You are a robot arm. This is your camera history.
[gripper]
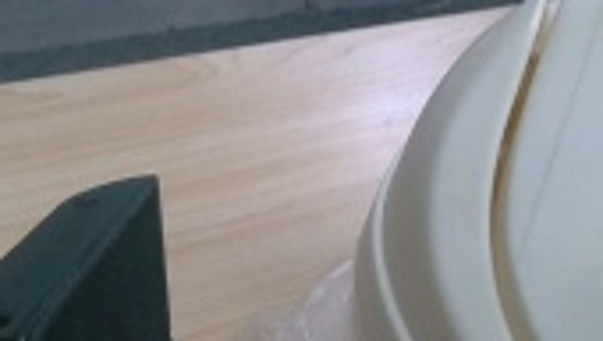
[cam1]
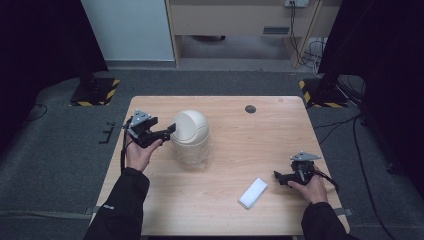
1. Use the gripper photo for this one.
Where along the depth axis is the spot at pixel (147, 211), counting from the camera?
9 cm.
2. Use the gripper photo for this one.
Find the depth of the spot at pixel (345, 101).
42 cm.
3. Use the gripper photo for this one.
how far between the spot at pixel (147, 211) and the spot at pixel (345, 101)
33 cm.
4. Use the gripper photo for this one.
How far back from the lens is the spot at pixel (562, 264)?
12 cm.
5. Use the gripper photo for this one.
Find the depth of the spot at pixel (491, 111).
13 cm.
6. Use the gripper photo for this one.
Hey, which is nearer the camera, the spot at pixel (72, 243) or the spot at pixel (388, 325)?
The spot at pixel (72, 243).
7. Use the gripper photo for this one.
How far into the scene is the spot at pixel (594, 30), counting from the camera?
14 cm.
